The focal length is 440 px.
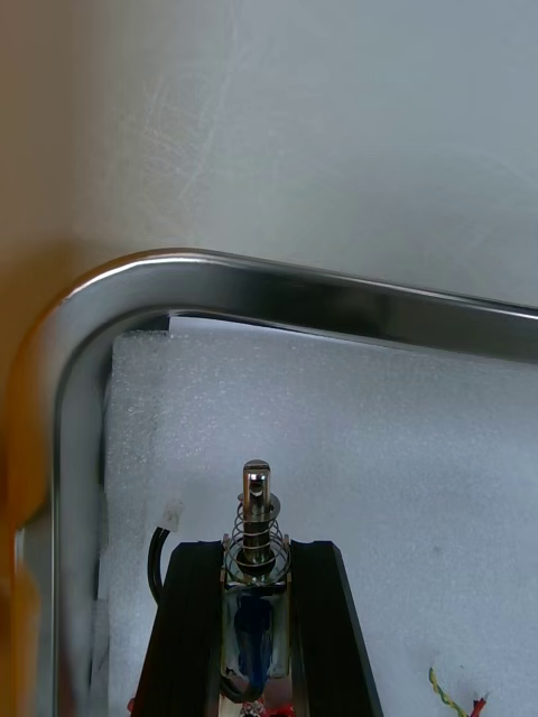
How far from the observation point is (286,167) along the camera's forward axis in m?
0.11

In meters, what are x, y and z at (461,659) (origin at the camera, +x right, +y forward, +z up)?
(0.075, 0.161, -0.115)

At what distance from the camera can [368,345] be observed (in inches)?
4.78

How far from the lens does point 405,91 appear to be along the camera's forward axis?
4.09 inches

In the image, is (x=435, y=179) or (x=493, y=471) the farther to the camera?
(x=493, y=471)

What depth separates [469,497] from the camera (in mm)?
139

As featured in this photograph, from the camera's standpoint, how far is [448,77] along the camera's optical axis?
0.340 feet

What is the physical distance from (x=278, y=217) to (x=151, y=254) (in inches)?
1.54

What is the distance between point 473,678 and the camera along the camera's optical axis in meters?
0.16

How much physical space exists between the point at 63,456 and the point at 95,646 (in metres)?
0.09

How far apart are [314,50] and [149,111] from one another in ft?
0.13

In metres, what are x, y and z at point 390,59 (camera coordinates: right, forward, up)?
(0.031, 0.102, 0.067)

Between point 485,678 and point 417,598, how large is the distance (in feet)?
0.17

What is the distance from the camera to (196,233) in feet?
0.37

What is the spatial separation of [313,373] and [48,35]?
10.3 cm

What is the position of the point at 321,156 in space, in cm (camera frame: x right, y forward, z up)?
(1.5, 10.8, 4.7)

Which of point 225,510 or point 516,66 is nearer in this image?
point 516,66

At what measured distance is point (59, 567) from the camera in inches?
4.44

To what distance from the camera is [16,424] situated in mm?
96

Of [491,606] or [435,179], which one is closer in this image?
[435,179]

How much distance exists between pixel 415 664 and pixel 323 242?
0.16 m
